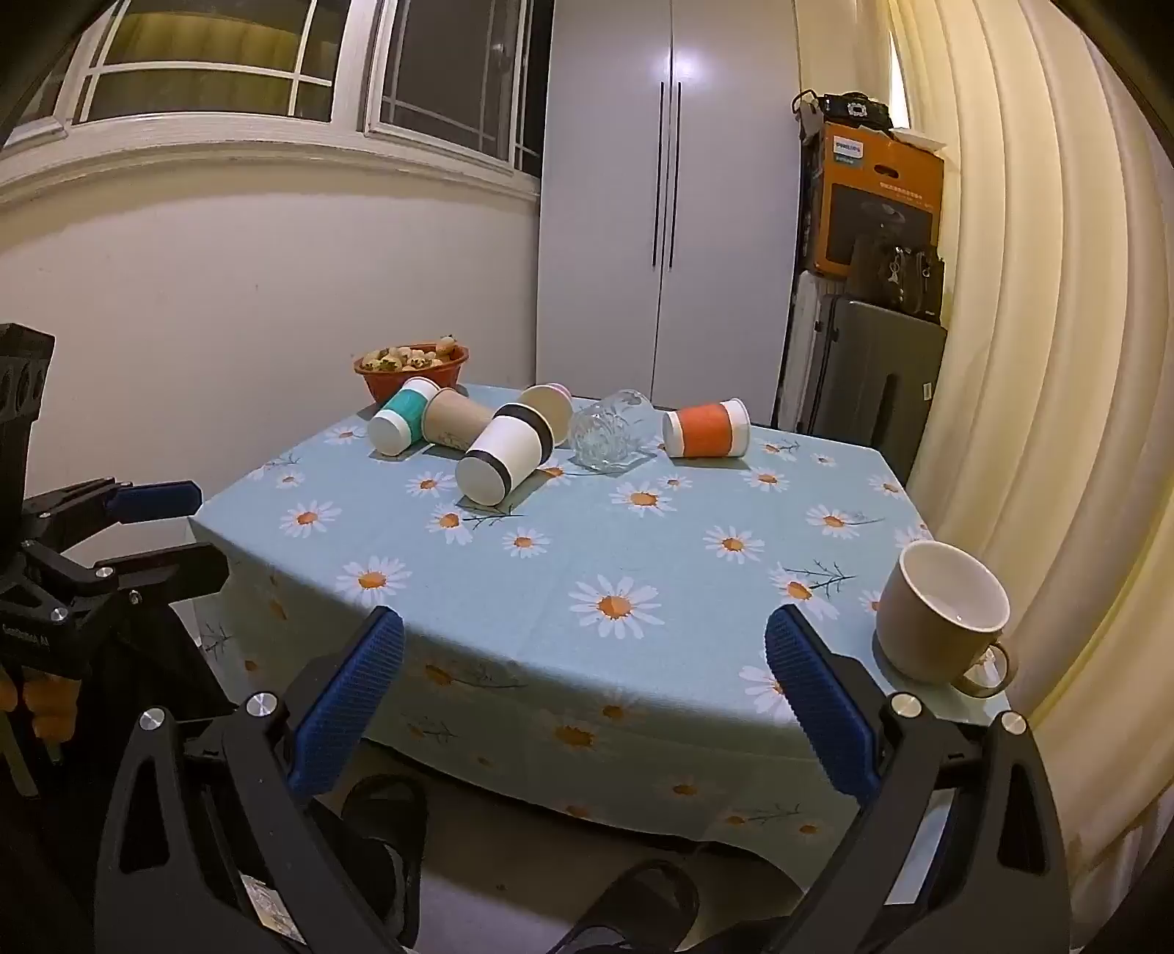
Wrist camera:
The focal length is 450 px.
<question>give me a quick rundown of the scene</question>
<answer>A gripper faces a cloth-covered table with several cups lying on their sides, a clear item among them, and a bowl of small round items at the back. A mug stands upright near the right edge. Behind the table are a tall cabinet, stacked luggage and boxes, and a long curtain.</answer>
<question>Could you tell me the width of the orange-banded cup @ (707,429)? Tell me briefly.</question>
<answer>Edge to edge, the orange-banded cup @ (707,429) spans 6.4 cm.</answer>
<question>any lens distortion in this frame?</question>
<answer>Yes, strong wide-angle fisheye curvature</answer>
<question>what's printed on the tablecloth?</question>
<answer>White daisies with orange centres</answer>
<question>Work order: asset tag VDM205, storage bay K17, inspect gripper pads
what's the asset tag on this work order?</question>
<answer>VDM205</answer>
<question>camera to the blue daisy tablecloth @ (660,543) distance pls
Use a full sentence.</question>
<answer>The distance from the camera to the blue daisy tablecloth @ (660,543) comes out to 38.1 cm.</answer>
